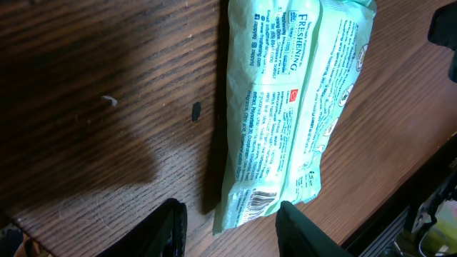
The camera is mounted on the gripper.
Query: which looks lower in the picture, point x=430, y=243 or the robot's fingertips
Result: In the picture, point x=430, y=243 appears lower than the robot's fingertips.
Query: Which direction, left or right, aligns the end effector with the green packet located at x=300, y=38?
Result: Should be right.
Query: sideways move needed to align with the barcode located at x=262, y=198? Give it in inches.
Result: My estimate is 0.7 in right.
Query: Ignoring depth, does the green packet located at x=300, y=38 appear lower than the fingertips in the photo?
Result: No.
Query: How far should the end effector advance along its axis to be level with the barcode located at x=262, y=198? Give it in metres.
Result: Close to 0.016 m.
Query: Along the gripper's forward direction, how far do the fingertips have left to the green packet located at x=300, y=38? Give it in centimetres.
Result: 1.9 cm or so.
